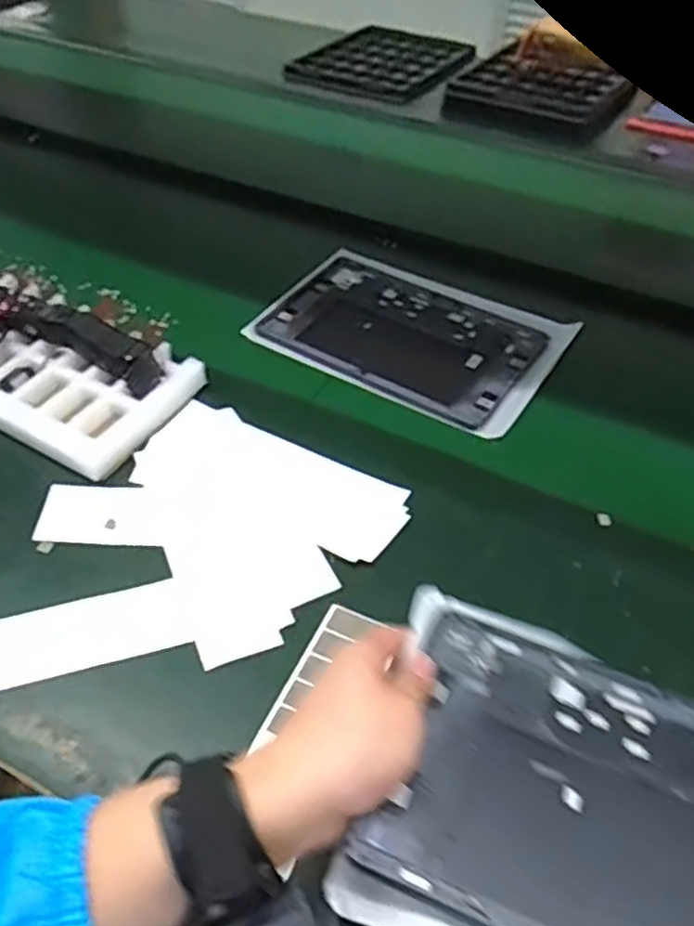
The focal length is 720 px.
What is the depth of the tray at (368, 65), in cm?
127.7
